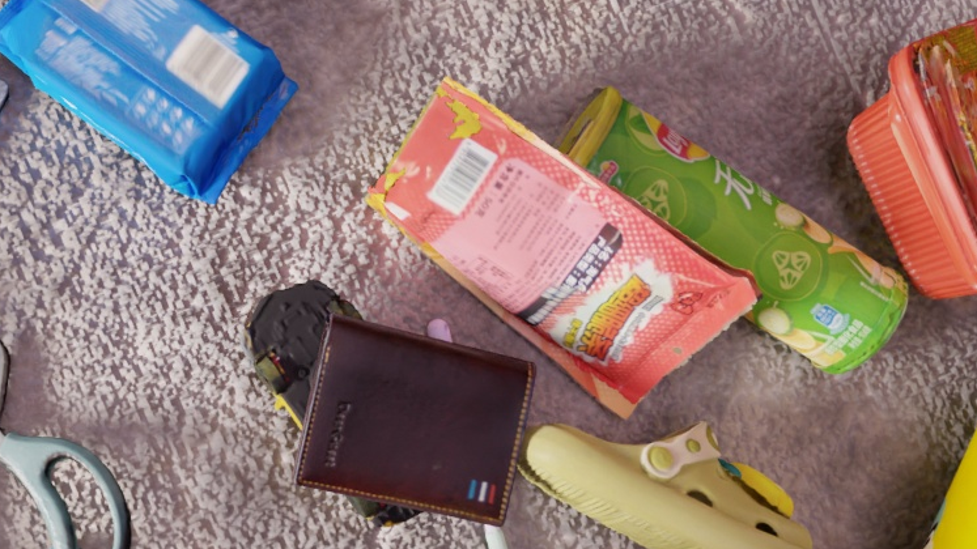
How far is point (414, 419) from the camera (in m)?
0.653
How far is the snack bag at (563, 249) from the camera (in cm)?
67.3
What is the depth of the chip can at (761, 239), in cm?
70.3
